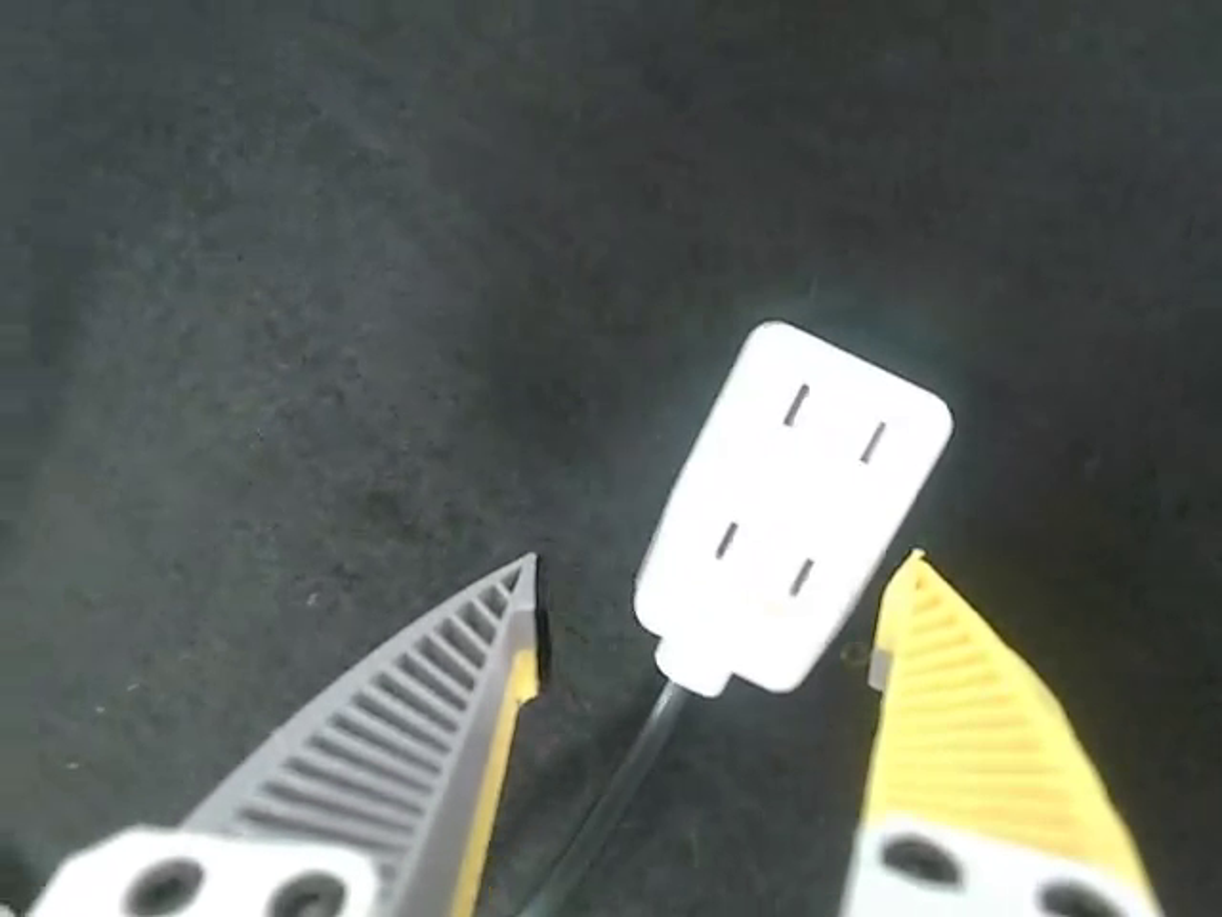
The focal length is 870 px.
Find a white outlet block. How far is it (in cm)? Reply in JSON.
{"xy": [797, 505], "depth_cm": 12.7}
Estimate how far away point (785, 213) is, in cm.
13.3
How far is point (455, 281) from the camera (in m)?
0.139
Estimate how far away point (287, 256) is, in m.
0.141
